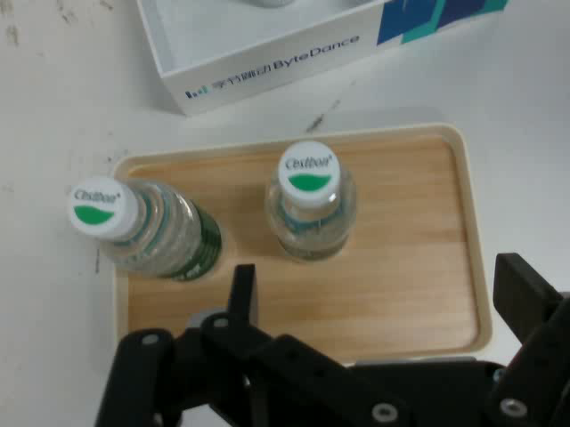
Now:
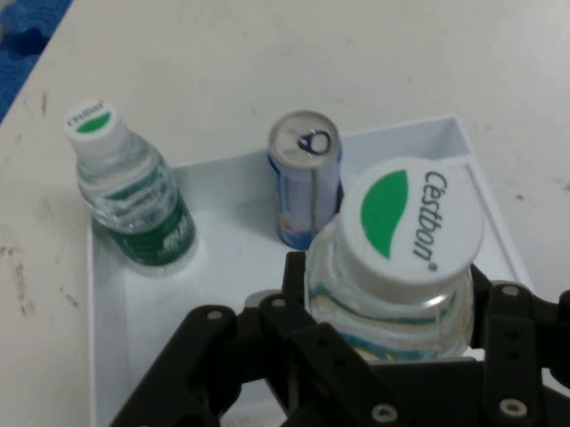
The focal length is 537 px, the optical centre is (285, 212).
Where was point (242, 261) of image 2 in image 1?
out of view
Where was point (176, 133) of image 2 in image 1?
out of view
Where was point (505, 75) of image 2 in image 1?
out of view
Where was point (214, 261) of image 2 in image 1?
out of view
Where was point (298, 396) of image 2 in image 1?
on the gripper
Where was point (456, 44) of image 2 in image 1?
out of view
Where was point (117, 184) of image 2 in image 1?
out of view
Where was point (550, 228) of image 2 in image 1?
out of view
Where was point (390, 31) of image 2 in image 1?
out of view
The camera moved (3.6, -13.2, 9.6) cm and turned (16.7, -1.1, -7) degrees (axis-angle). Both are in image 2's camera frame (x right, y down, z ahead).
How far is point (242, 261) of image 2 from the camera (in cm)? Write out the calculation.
Match in image 1: out of view, so can't triangulate
Estimated depth ≈ 45.8 cm
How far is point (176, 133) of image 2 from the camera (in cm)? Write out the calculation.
Match in image 1: out of view, so can't triangulate
Estimated depth ≈ 53.2 cm
